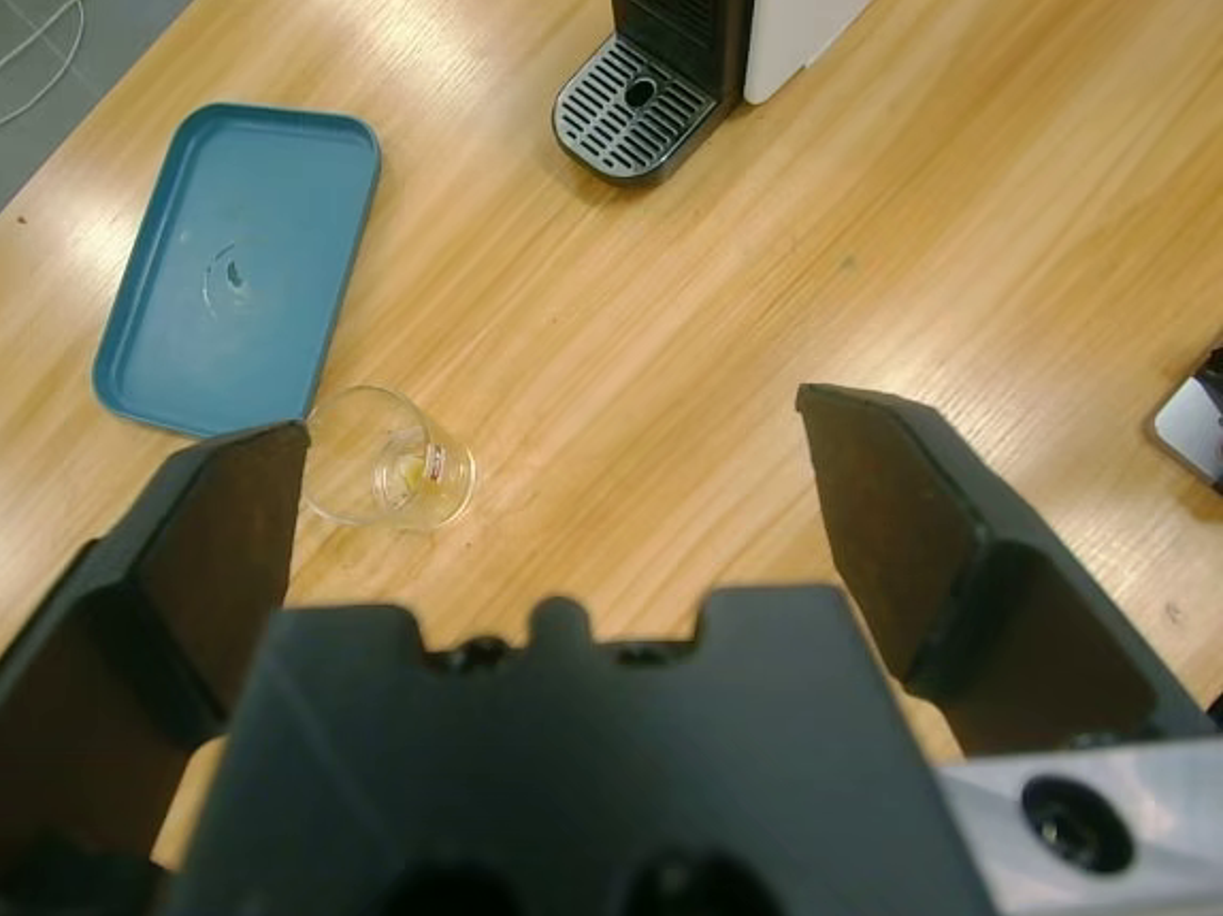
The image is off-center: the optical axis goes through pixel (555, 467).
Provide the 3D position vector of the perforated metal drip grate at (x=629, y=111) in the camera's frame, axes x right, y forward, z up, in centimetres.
[4.4, 37.9, 21.3]

